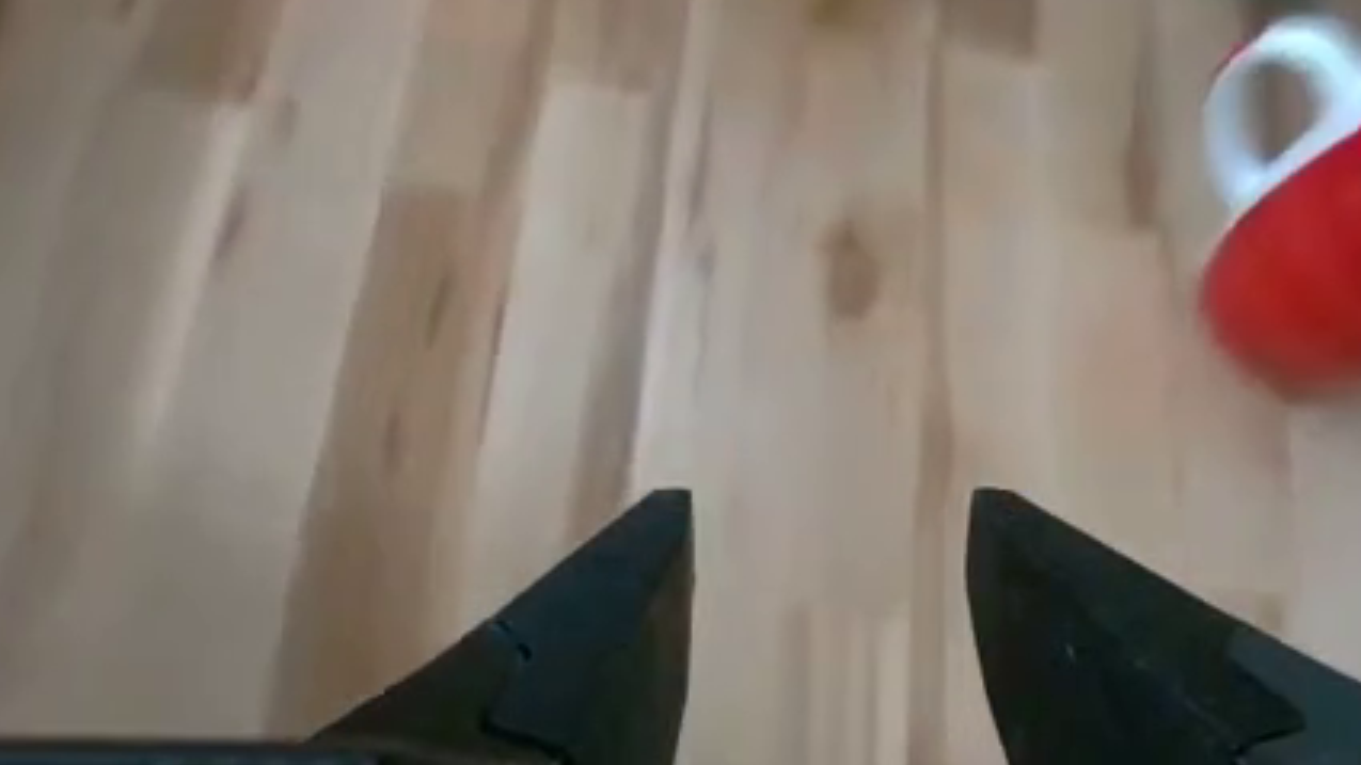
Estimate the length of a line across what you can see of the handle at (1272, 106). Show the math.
Actual size ≈ 5.8 cm
Edge pixels: (1207, 154), (1360, 44)
Apparent size = √((1360 - 1207)² + (154 - 44)²) = 188 px
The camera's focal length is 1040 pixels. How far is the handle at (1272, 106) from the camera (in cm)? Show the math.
Depth = focal length × actual size / apparent size = 1040 × 5.8 / 188 = 32.1 cm
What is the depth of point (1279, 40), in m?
0.304
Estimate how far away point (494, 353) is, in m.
0.315
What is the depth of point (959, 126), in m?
0.375
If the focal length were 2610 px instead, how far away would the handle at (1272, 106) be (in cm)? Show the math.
Depth = focal length × actual size / apparent size = 2610 × 5.8 / 188 = 80.5 cm
